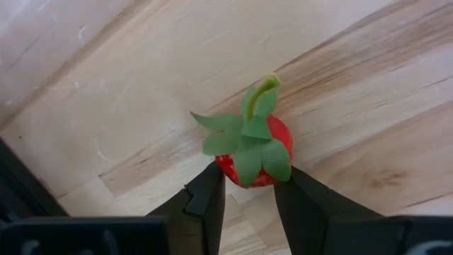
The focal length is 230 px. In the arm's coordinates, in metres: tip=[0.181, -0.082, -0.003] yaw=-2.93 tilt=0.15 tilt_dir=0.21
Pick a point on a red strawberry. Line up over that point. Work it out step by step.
Red strawberry: at (256, 159)
Spot straight below the gripper: (249, 169)
Offset right in the image ≈ 0.003 m
Offset up in the image ≈ 0.016 m
Image right, in the arm's axes = (cos(yaw), sin(yaw)) = (cos(-2.93), sin(-2.93)) = (-0.978, -0.210)
Image up, in the arm's axes = (-sin(yaw), cos(yaw)) = (0.210, -0.978)
Move = offset right × image right + offset up × image up = 0.003 × (-0.978, -0.210) + 0.016 × (0.210, -0.978) = (0.000, -0.016) m
Goal = tip + move = (0.181, -0.082) + (0.000, -0.016) = (0.181, -0.098) m
Length of the move = √(0.000² + (-0.016)²) = 0.016 m
Lined up already (within 0.02 m)? 0.016 < 0.02, so yes
